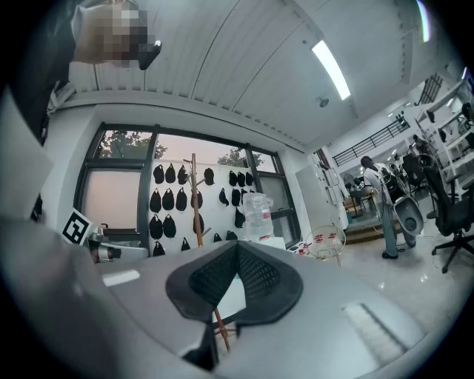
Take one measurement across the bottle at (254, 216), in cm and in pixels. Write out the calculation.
Actual size ≈ 25.3 cm
Edges: (245, 216), (270, 216)
Size in the image = 270 − 245 = 25 px
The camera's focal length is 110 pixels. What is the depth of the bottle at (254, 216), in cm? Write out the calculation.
Distance from the camera = focal length × actual size / size in the image = 110 × 25.3 / 25 = 111.3 cm
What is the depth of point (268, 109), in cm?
182.3
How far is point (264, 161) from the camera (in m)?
2.515
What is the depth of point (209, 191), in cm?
154.2
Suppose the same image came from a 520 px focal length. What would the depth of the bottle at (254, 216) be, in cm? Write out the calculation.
Distance from the camera = focal length × actual size / size in the image = 520 × 25.3 / 25 = 526.2 cm
